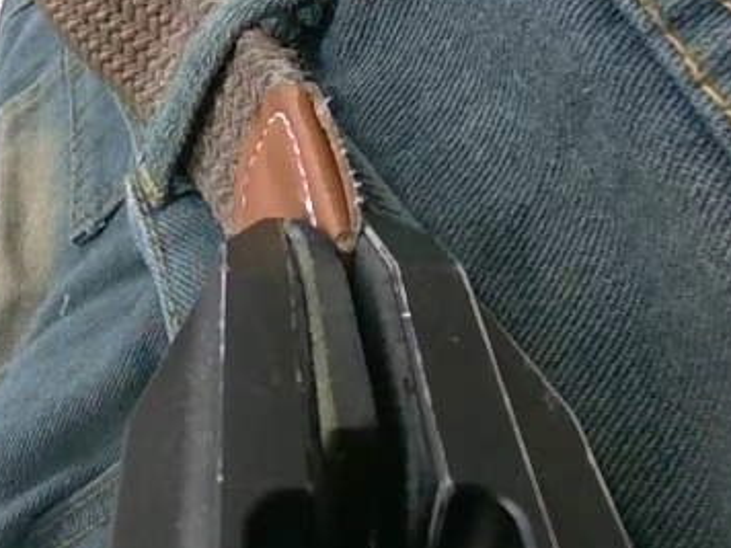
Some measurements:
viewer distance to pixel (187,5): 144mm
real distance pixel (317,52) to pixel (187,5): 35mm
viewer distance to pixel (643,306): 91mm
pixel (109,1) z distance from camera: 160mm
pixel (376,501) camera range: 65mm
lens-to-pixel (668,370) distance: 88mm
